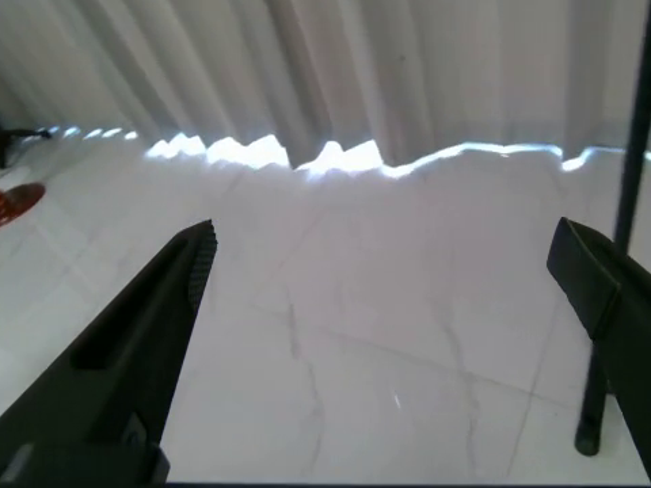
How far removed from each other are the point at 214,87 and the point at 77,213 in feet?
2.964

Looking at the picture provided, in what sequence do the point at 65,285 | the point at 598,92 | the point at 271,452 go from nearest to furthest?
the point at 271,452 → the point at 598,92 → the point at 65,285

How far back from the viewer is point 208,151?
196.9cm

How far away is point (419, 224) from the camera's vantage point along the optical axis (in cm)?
132.0

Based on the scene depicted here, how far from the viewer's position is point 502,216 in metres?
1.246

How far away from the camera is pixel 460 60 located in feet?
4.245

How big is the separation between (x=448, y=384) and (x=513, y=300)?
271mm

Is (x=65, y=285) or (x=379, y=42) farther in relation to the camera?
(x=65, y=285)

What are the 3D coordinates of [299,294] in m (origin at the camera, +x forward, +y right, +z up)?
(1.268, -0.073, -0.146)

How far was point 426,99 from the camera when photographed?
4.587 feet

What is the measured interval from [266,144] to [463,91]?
79.6 centimetres

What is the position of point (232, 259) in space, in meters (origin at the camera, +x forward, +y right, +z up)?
(1.458, -0.300, -0.052)

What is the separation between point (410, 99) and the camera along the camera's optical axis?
4.597 ft

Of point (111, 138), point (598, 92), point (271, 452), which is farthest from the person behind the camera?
point (111, 138)

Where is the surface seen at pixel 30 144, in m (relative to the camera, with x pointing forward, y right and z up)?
(2.720, -1.765, 0.598)

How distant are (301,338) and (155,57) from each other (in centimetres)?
118.4

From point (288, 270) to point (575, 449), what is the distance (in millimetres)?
862

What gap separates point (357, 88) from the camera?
1.407m

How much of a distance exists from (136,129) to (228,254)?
983mm

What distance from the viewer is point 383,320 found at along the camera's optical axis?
1119 mm

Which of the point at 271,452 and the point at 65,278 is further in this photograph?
the point at 65,278

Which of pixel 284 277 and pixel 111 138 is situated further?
pixel 111 138

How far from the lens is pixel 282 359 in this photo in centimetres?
112.6
